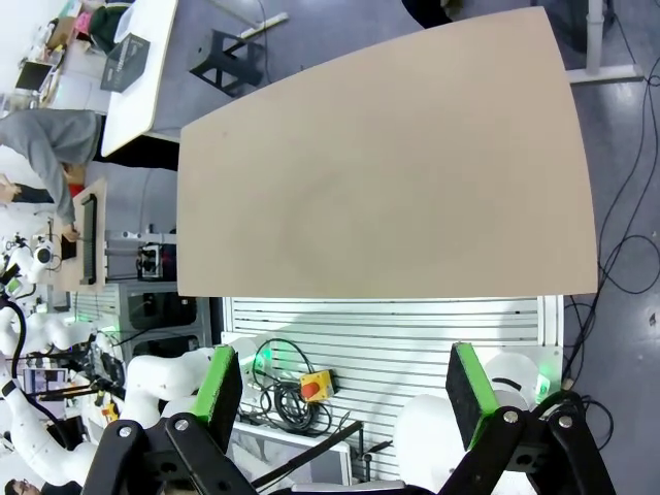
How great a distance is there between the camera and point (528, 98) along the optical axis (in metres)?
0.614

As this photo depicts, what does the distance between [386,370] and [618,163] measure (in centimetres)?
122.3

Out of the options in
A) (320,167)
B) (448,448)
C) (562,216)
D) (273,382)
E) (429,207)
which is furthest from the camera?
(273,382)

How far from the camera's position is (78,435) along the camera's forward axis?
2.246 meters

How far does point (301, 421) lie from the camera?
1.062 meters

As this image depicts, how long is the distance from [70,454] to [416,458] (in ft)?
2.659

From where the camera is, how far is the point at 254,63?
2.293 metres

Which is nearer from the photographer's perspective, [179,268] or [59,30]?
[179,268]

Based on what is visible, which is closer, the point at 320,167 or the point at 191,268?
the point at 320,167

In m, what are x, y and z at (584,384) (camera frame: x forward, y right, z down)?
(1.210, 1.024, 0.529)

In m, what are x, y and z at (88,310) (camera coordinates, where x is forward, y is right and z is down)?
(2.043, -1.573, 0.369)

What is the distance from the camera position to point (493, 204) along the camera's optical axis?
659 millimetres

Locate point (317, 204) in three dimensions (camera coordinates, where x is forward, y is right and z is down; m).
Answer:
(0.884, -0.035, -0.116)

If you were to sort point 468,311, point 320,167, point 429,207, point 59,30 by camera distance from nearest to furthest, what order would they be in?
point 429,207 → point 468,311 → point 320,167 → point 59,30

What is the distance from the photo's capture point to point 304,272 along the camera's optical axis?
90.0cm

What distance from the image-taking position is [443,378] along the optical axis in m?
0.832

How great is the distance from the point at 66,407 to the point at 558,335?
3066 millimetres

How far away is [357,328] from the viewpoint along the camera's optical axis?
968 millimetres

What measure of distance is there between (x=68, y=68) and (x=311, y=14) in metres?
2.657

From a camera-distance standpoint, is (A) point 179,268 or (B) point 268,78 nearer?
(A) point 179,268

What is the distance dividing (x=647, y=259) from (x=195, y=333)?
2.481 metres

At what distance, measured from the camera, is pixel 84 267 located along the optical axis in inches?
67.99

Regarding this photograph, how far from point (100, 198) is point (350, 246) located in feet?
4.812
